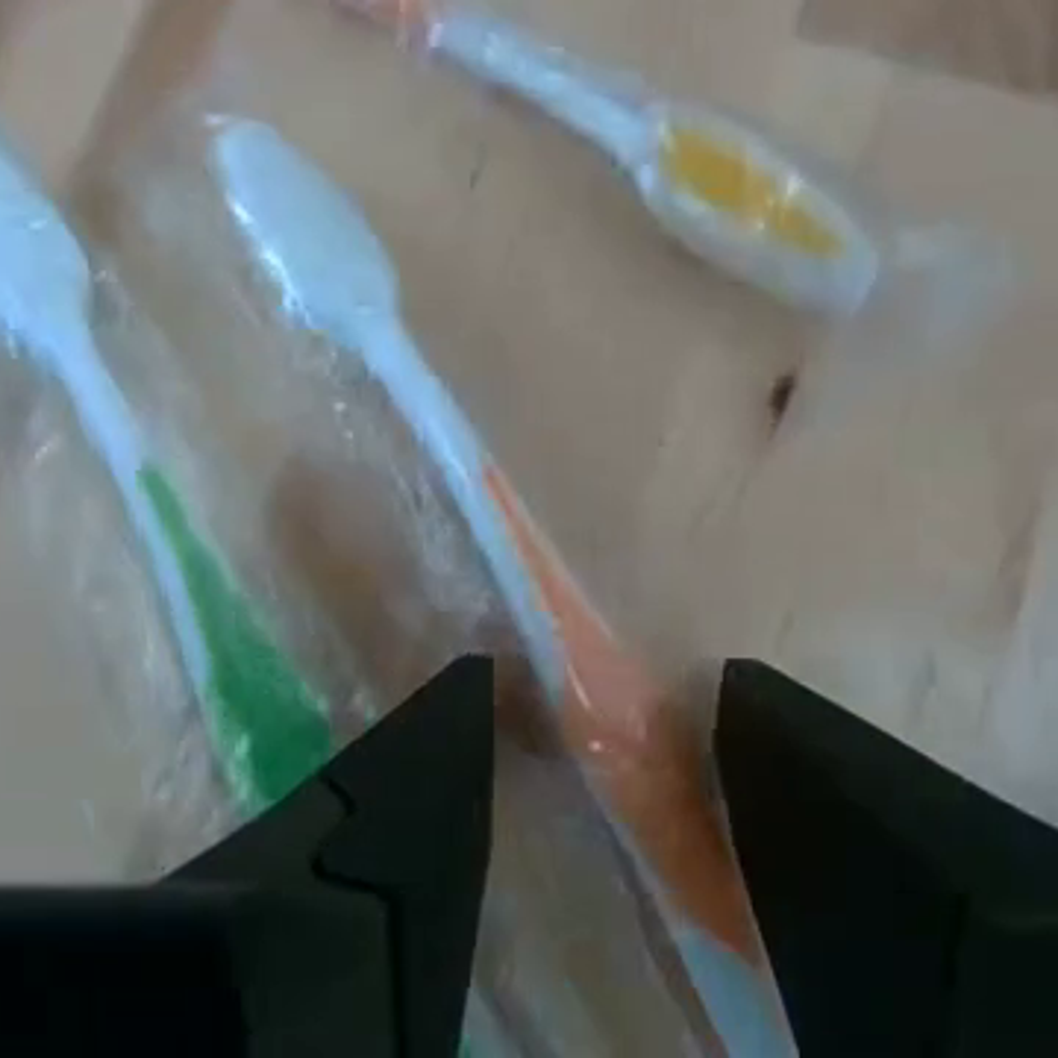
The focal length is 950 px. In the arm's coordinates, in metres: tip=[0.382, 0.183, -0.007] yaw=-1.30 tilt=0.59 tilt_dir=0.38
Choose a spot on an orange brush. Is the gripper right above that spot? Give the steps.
Orange brush: at (548, 636)
Where the gripper would land: (605, 695)
Offset right in the image ≈ -0.006 m
Offset up in the image ≈ 0.007 m
Image right, in the arm's axes = (cos(yaw), sin(yaw)) = (cos(-1.30), sin(-1.30)) = (0.267, -0.964)
Image up, in the arm's axes = (-sin(yaw), cos(yaw)) = (0.964, 0.267)
Move = offset right × image right + offset up × image up = -0.006 × (0.267, -0.964) + 0.007 × (0.964, 0.267) = (0.005, 0.008) m
Target = tip + move = (0.382, 0.183) + (0.005, 0.008) = (0.387, 0.191) m
Distance to move = √(0.005² + 0.008²) = 0.009 m
Lined up (within 0.02 m)? 0.009 < 0.02, so yes
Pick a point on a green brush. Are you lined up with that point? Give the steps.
Green brush: at (180, 601)
Where the gripper would land: (605, 695)
Offset right in the image ≈ -0.052 m
Offset up in the image ≈ 0.011 m
Image right, in the arm's axes = (cos(yaw), sin(yaw)) = (cos(-1.30), sin(-1.30)) = (0.267, -0.964)
Image up, in the arm's axes = (-sin(yaw), cos(yaw)) = (0.964, 0.267)
Move = offset right × image right + offset up × image up = -0.052 × (0.267, -0.964) + 0.011 × (0.964, 0.267) = (-0.003, 0.053) m
Target = tip + move = (0.382, 0.183) + (-0.003, 0.053) = (0.379, 0.236) m
Distance to move = √((-0.003)² + 0.053²) = 0.053 m
Lined up (within 0.02 m)? 0.053 ≥ 0.02, so no
